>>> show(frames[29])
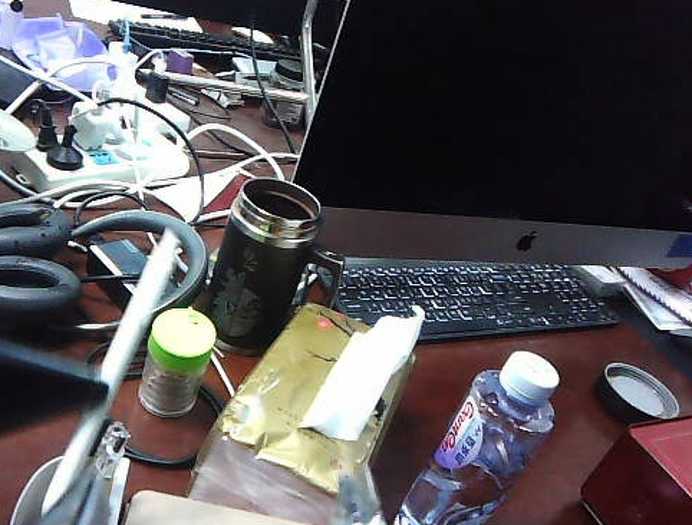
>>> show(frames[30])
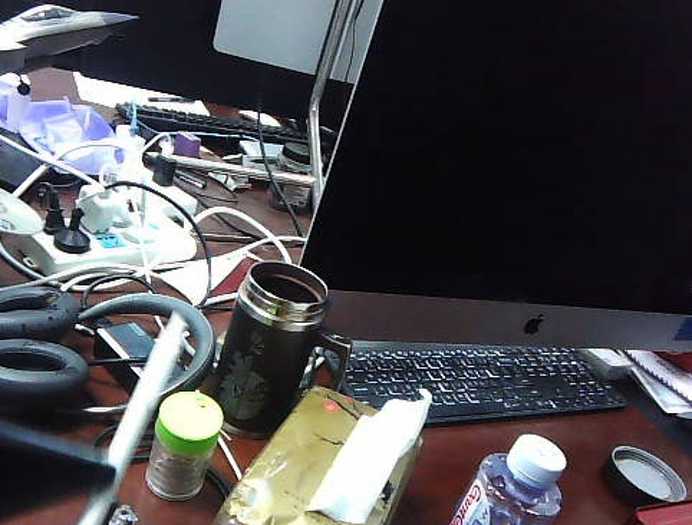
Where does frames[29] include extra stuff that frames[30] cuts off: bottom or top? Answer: bottom
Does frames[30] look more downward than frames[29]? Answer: no
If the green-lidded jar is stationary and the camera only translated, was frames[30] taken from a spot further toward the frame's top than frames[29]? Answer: yes
